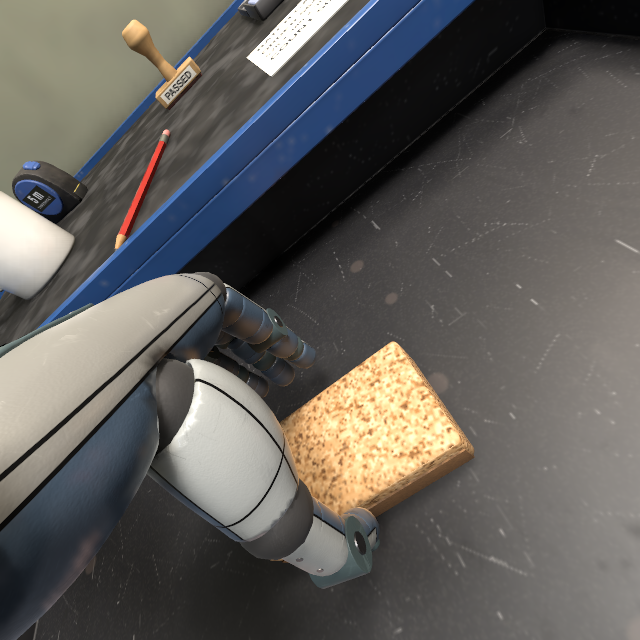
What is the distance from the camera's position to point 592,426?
5.80 inches

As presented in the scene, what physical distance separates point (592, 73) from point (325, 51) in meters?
0.18

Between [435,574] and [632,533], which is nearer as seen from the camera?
[632,533]

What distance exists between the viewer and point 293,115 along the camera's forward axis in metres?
0.21

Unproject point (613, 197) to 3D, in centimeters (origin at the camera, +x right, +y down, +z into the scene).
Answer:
(15.6, -6.5, 18.8)

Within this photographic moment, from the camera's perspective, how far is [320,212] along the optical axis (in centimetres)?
32.6

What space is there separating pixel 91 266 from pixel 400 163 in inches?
10.81

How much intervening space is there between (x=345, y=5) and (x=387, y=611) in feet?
1.18

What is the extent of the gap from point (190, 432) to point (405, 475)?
0.11m

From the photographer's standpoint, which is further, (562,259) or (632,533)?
(562,259)

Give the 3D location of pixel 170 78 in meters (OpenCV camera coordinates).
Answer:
(-0.178, -0.288, 0.422)

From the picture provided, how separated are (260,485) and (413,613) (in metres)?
0.12

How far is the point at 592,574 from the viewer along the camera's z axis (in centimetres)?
12.7

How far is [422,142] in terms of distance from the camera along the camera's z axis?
0.30 metres

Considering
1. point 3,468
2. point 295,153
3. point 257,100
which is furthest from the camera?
point 257,100

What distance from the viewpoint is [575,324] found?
0.555ft

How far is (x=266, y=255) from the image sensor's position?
33.7 cm

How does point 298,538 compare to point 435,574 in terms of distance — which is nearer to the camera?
point 298,538

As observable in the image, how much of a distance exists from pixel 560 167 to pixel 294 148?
164 millimetres

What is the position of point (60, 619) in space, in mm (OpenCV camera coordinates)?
(-199, 229, 271)

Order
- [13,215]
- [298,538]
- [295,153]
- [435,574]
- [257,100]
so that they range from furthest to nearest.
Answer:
[13,215]
[257,100]
[295,153]
[435,574]
[298,538]

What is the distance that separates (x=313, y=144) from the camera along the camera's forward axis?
22.9cm

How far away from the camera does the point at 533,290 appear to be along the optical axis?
0.19 meters
